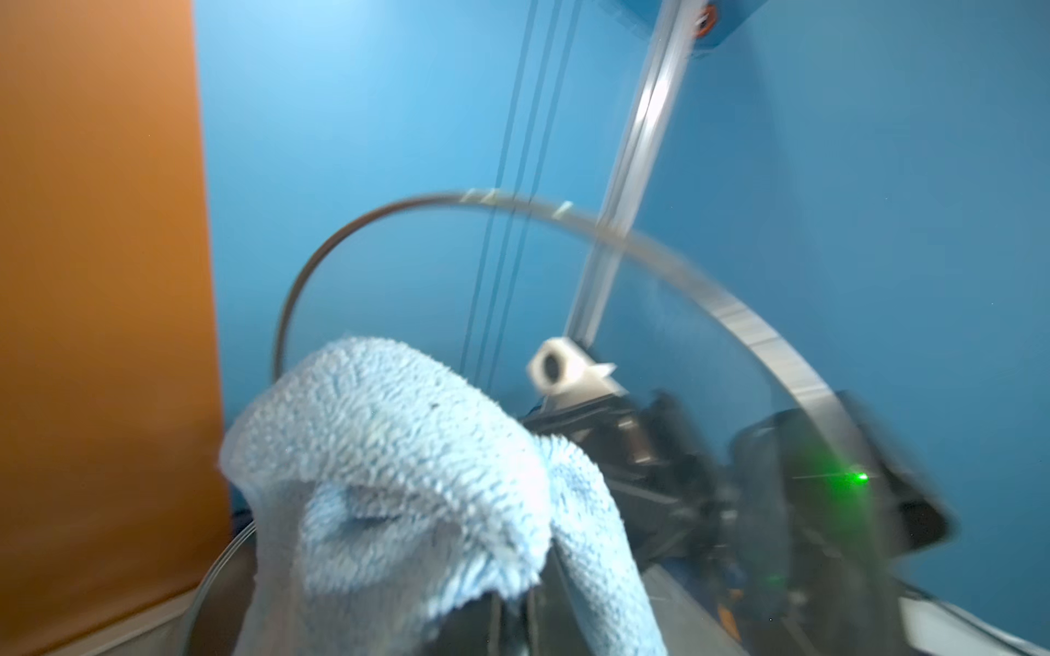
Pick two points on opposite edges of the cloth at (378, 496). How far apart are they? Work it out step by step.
Actual span: about 8.1 cm
Edges: (245, 496), (611, 496)
Span in pixels = 611 - 245 = 366 px
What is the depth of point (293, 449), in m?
0.071
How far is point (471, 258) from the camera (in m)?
0.543
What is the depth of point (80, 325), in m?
0.304
